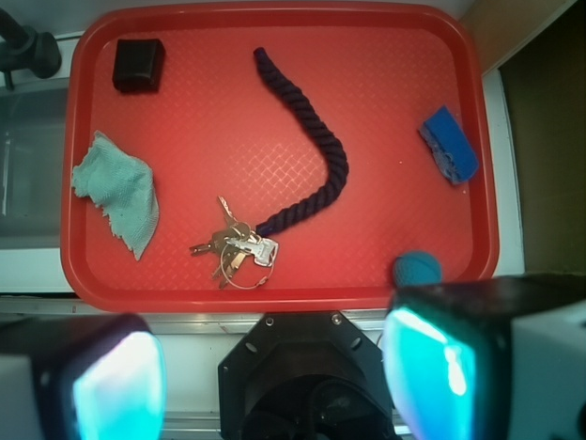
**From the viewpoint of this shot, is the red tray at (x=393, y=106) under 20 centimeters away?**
No

